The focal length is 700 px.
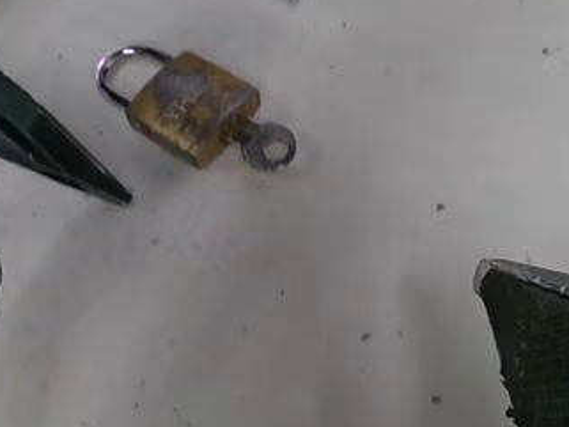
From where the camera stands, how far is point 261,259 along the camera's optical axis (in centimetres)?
13.9

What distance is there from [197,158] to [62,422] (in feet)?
0.20

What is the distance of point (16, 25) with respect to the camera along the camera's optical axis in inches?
6.80

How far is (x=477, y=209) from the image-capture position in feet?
0.45

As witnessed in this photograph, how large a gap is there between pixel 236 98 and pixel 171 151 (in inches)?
0.71

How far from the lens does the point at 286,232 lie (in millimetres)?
141

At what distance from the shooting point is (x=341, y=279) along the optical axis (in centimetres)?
13.4

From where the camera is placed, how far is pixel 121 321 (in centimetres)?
13.4

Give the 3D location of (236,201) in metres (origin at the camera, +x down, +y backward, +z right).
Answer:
(-0.002, -0.146, -0.010)

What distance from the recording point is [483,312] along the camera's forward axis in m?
0.13

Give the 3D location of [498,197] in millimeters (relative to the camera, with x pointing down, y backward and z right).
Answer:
(-3, -138, 39)

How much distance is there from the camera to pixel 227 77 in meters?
0.15

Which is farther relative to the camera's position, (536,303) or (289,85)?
(289,85)

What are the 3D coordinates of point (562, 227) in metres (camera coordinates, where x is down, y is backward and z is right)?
(0.003, -0.134, 0.048)

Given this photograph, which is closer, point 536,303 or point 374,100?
point 536,303

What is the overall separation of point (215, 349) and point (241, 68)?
6.7cm

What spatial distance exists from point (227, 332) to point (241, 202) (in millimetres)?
28

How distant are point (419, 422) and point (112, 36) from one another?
11.2 centimetres

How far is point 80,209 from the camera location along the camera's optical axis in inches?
5.76

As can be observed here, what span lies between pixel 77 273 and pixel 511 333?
0.270 feet

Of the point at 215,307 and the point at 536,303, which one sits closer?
the point at 536,303
